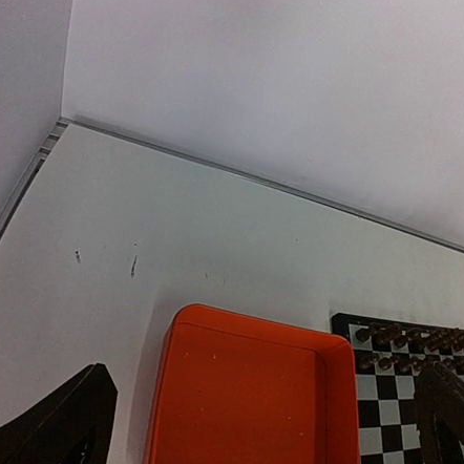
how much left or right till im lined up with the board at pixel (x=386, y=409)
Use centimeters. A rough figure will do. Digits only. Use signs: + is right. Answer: 14
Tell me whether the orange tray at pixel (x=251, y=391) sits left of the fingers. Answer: yes
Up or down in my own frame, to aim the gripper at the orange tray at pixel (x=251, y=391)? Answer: down
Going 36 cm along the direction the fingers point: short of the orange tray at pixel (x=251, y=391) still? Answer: no
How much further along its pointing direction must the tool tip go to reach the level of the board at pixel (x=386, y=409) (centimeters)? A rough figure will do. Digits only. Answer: 16
